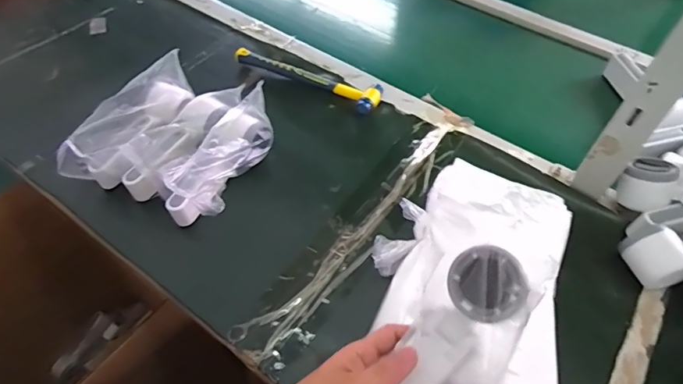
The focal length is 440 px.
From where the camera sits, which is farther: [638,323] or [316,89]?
[316,89]

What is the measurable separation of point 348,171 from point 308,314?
20.6cm

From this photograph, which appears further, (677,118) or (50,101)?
(50,101)

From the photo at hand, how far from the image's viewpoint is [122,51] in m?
0.763

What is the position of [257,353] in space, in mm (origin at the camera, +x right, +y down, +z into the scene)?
(-86, 166, 458)

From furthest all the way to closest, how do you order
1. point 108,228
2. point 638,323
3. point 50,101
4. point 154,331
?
1. point 50,101
2. point 154,331
3. point 108,228
4. point 638,323

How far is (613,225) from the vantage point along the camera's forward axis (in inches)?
21.78

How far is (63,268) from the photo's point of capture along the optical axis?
0.946m

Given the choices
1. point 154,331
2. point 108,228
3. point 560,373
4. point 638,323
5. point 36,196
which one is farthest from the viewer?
point 36,196

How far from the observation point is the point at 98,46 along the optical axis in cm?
77.6

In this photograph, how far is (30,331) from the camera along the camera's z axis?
0.964 meters

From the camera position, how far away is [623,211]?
1.857 feet

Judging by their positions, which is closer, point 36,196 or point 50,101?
point 50,101

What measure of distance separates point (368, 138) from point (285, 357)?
1.048 ft

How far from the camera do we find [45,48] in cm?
75.4

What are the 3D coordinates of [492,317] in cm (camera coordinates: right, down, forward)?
(10.9, 9.1, 31.9)

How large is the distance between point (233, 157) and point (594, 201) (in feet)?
1.525

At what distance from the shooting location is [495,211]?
491 mm

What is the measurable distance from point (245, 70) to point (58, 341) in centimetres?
77.7

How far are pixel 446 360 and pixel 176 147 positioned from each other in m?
0.416

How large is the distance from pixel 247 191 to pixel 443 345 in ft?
1.109

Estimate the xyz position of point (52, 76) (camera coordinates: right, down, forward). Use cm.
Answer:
(-45.7, -18.3, 71.1)

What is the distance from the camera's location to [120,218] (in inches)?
22.53
